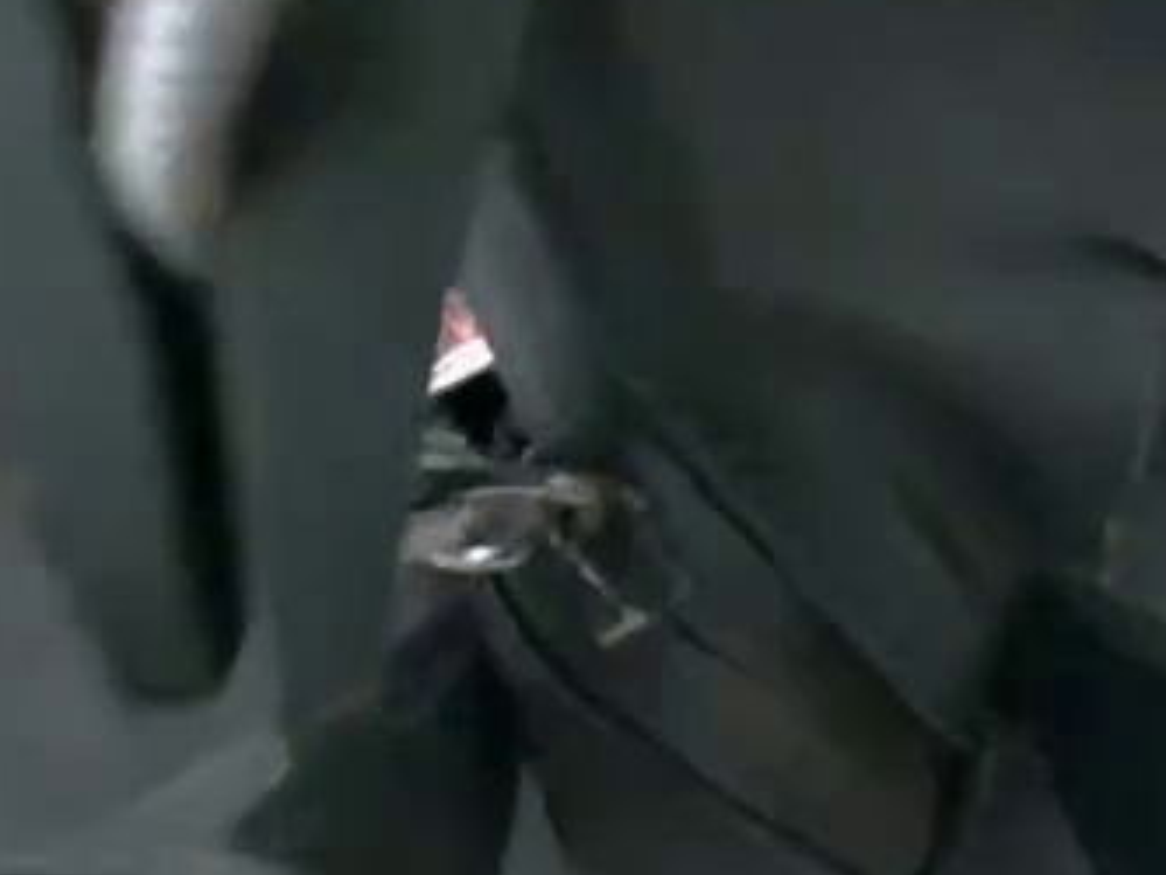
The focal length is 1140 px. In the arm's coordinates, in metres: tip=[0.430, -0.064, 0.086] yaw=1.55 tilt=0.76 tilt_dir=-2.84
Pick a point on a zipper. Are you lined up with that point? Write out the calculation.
Zipper: pixel (540, 540)
Going straight down, the gripper lands at: (775, 613)
Offset right in the image ≈ -0.014 m
Offset up in the image ≈ 0.003 m
Image right, in the arm's axes = (cos(yaw), sin(yaw)) = (cos(1.55), sin(1.55)) = (0.021, 1.000)
Image up, in the arm's axes = (-sin(yaw), cos(yaw)) = (-1.000, 0.021)
Move = offset right × image right + offset up × image up = -0.014 × (0.021, 1.000) + 0.003 × (-1.000, 0.021) = (-0.003, -0.014) m
Target = tip + move = (0.430, -0.064) + (-0.003, -0.014) = (0.427, -0.078) m
Length of the move = √((-0.003)² + (-0.014)²) = 0.014 m
Lined up (within 0.02 m)? 0.014 < 0.02, so yes
